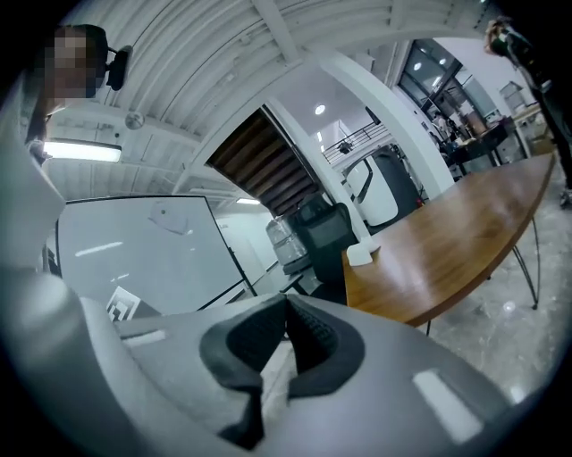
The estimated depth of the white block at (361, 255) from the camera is 0.47 m.
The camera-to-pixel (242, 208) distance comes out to 4.23 m.
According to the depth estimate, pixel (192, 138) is 1.46 m from the camera.
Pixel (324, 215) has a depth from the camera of 1.02 m.
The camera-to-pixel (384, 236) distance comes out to 0.57 m.
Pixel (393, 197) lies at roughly 1.25 m from the camera.
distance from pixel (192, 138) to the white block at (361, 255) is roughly 2.33 m
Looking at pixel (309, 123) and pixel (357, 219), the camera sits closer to pixel (357, 219).
